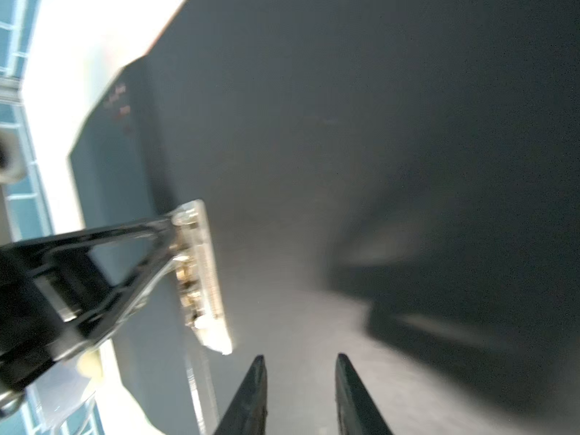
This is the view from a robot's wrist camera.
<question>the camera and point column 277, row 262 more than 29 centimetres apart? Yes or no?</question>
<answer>no</answer>
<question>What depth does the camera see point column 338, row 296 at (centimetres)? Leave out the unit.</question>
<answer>10.6</answer>
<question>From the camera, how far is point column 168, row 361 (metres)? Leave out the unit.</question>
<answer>0.219</answer>
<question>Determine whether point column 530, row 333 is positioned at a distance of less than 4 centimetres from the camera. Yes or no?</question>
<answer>no</answer>
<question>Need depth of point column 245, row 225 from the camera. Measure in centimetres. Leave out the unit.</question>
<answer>13.5</answer>
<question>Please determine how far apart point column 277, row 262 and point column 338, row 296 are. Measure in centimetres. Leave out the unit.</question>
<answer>3.5</answer>
